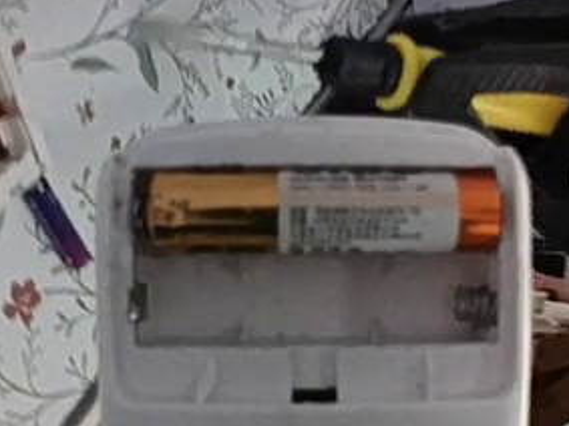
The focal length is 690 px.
* **the orange battery seen at (282, 209) end-to-end length:** 4.4 cm.
* **sensor-to-orange battery seen at (282, 209) distance:** 8.0 cm.
